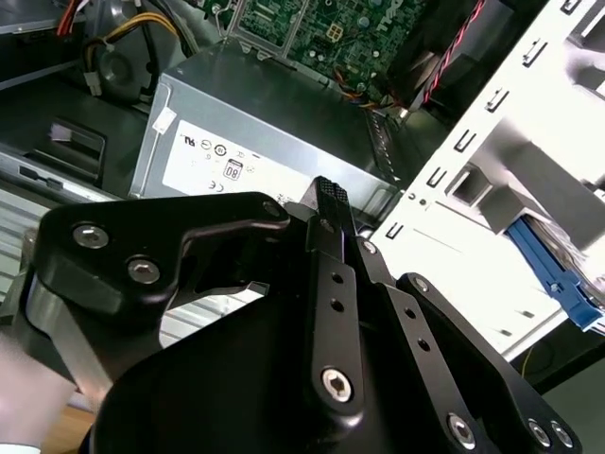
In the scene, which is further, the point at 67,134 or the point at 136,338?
the point at 67,134

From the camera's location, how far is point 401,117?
30.1 centimetres

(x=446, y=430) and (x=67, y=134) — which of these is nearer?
(x=446, y=430)

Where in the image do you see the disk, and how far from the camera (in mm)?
[555, 276], 287 mm

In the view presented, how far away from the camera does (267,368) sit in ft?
0.231

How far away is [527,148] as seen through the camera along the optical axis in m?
0.343

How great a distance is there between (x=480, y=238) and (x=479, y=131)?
0.272 metres

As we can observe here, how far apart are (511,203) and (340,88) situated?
0.197 metres

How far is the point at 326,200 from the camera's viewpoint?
0.146 meters

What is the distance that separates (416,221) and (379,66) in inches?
6.42

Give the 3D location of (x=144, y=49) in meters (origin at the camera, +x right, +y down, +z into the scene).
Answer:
(-0.136, -0.152, 0.321)

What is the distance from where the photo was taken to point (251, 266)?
10.9cm

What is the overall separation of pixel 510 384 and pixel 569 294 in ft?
0.763

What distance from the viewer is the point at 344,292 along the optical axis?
9.0 cm

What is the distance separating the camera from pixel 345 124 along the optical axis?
26.0 cm

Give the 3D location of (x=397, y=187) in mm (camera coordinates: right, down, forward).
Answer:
(54, -21, 210)

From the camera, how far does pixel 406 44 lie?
0.246 meters

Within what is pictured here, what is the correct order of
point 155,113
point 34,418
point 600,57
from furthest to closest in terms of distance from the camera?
point 34,418 → point 600,57 → point 155,113
